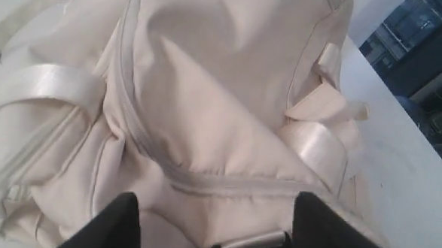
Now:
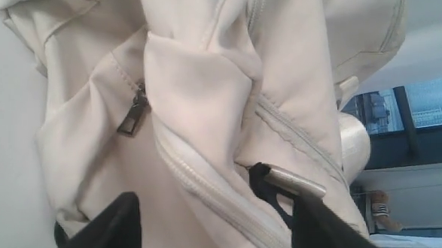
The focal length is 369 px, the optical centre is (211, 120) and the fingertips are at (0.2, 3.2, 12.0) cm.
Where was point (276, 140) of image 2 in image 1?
[231, 204]
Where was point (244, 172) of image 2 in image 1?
out of view
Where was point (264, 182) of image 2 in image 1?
out of view
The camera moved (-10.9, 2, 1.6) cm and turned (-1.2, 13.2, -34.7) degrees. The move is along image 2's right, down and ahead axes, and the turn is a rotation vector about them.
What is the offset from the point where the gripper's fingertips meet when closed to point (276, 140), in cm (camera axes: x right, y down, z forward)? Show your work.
Same point in image 1: (231, 204)
Lens distortion: small
Corrected for the turn = (231, 204) rotated by (1.2, -13.2, 34.7) degrees = (100, 170)
Parallax in x = 100 - 276 = -176 px
Pixels from centre = 100 - 211 = -111 px
Depth = (focal length · move right - pixels from centre · move ahead) / parallax = (369 · (-10.9) - (-111) · 1.6) / (-176) = (-4022.1 - (-177.6)) / (-176) = -3844.5 / (-176) = 21.8 cm
Right of the camera = (x - centre x) · depth / focal length = (276 - 211) · 21.8 / 369 = 3.8 cm
Down from the camera = (y - centre y) · depth / focal length = (140 - 120) · 21.8 / 369 = 1.2 cm
From the fingertips = (right, down, depth) - fingertips = (3.8, 1.2, 21.8) - (0.2, 3.2, 12.0) = (3.6, -2.0, 9.8) cm
Would the fingertips close on that exact spot? no
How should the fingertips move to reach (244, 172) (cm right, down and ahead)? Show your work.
Same point in image 1: out of view, so can't triangulate
Estimated depth ≈ 19.2 cm
Right of the camera = (x - centre x) · depth / focal length = (244 - 211) · 19.2 / 369 = 1.7 cm
Down from the camera = (y - centre y) · depth / focal length = (172 - 120) · 19.2 / 369 = 2.7 cm
From the fingertips = (right, down, depth) - fingertips = (1.7, 2.7, 19.2) - (0.2, 3.2, 12.0) = (1.5, -0.5, 7.2) cm
Would the fingertips close on that exact spot? no
